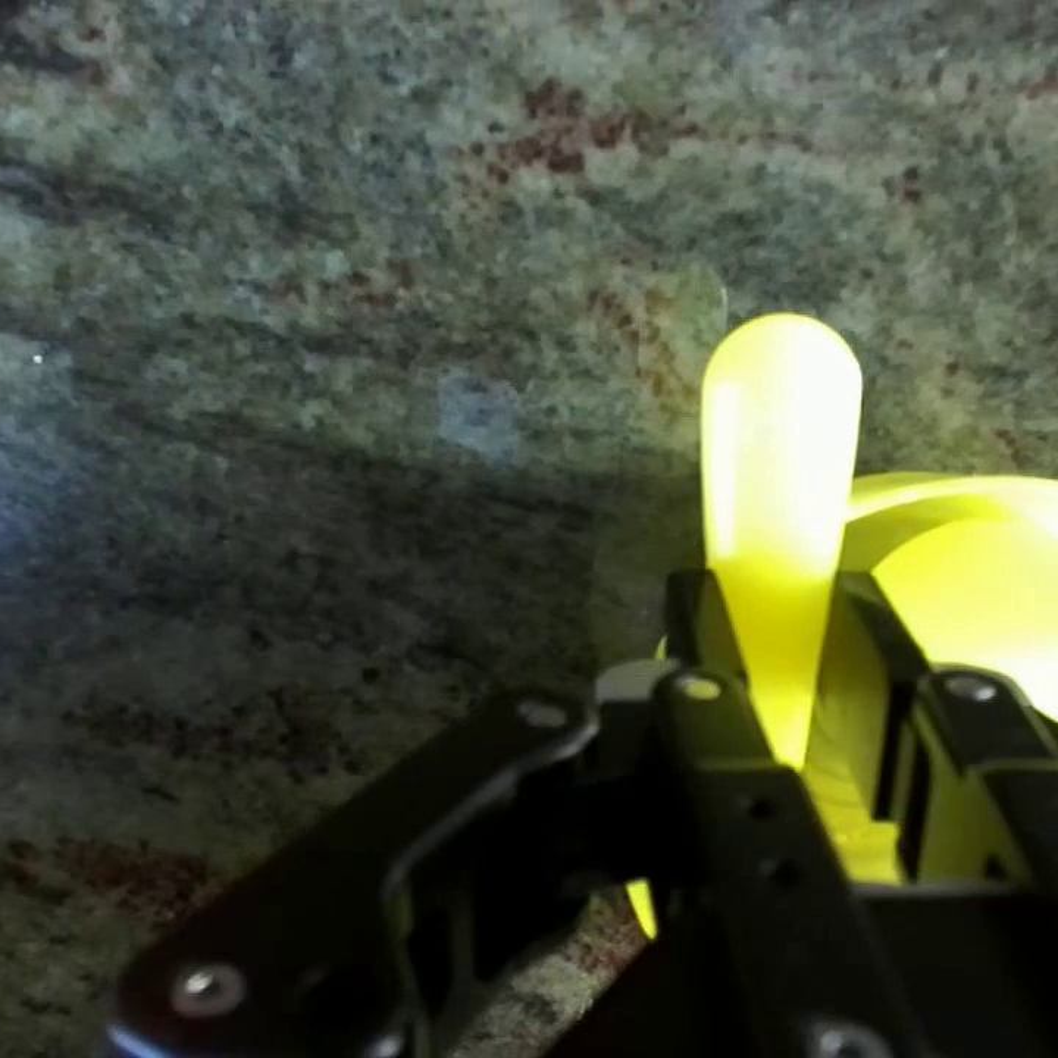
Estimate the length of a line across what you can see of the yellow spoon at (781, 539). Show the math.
True span ≈ 2.0 cm
Edge pixels: (705, 531), (840, 546)
Apparent span = sqrt((840 - 705)^2 + (546 - 531)^2) = 136 px
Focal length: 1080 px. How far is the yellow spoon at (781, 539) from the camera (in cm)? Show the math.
Depth = focal length * true span / apparent span = 1080 * 2.0 / 136 = 15.9 cm
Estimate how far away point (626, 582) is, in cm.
22.5
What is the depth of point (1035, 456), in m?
0.22
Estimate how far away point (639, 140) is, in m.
0.20
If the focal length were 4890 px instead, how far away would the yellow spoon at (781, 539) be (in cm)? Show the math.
Depth = focal length * true span / apparent span = 4890 * 2.0 / 136 = 71.9 cm
